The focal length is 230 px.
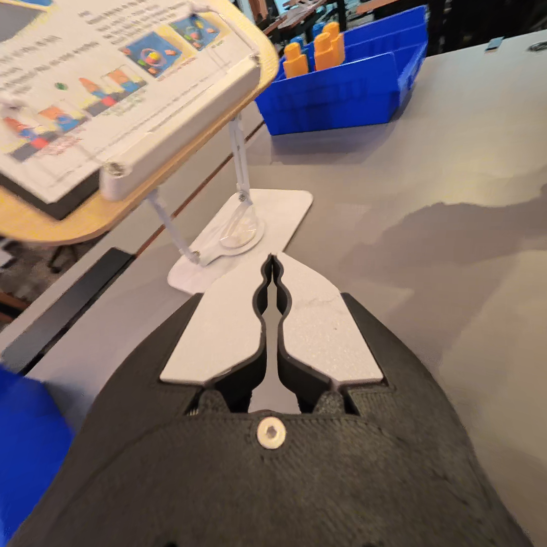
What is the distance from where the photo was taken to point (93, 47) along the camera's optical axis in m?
0.197

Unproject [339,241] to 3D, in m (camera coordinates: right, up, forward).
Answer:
(0.083, 0.040, 0.292)

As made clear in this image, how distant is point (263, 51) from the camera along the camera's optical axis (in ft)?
0.897

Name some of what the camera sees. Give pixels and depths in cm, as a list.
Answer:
- plain grey table [384, 183]: 32.8 cm

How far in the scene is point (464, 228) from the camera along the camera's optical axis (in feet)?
0.805

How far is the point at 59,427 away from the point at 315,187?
1.447 feet

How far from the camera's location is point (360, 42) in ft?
1.605

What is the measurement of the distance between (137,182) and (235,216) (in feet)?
0.687

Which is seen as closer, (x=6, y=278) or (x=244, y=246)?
(x=244, y=246)

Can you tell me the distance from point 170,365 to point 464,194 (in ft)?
1.145

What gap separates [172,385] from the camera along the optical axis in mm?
62

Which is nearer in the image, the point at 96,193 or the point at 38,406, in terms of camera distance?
the point at 96,193

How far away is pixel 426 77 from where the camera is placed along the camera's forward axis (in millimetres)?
474

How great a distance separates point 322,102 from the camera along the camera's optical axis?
43.1cm

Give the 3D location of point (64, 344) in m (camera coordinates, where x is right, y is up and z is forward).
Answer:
(-0.321, -0.108, 0.352)

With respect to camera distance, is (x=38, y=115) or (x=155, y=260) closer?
(x=38, y=115)

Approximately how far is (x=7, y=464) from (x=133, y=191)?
20.9 centimetres

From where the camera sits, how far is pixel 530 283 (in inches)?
7.66
